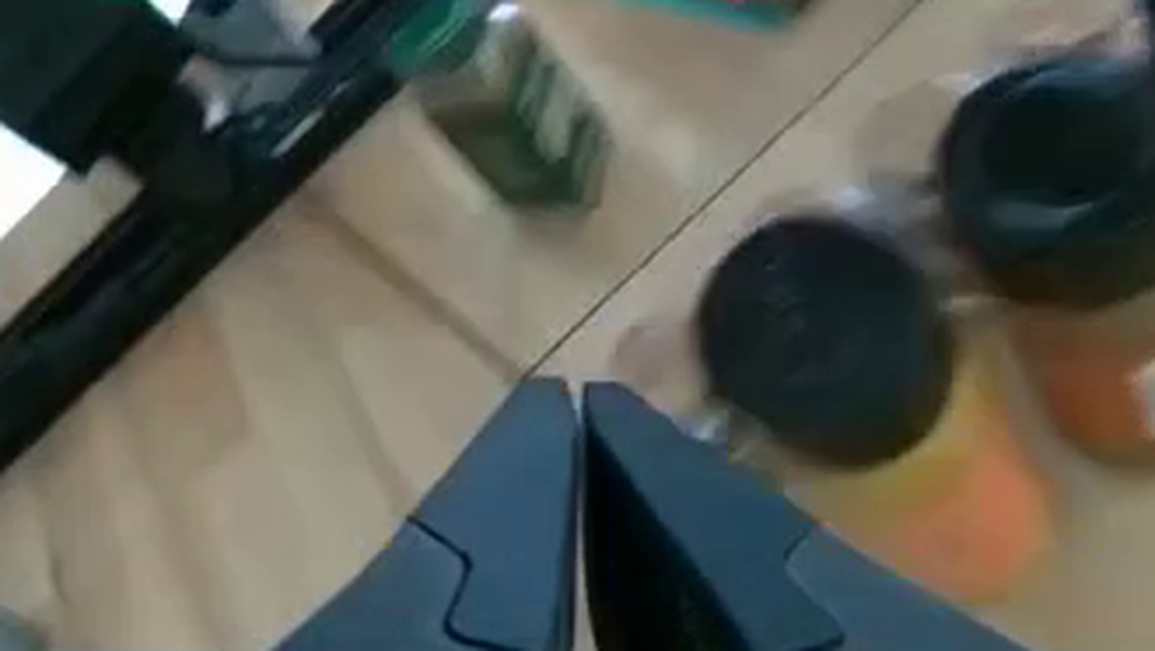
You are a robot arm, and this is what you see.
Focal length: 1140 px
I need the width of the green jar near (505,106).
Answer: 51 millimetres
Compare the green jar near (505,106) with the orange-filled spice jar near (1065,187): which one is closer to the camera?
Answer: the orange-filled spice jar
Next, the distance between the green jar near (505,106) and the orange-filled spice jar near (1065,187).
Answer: 243 millimetres
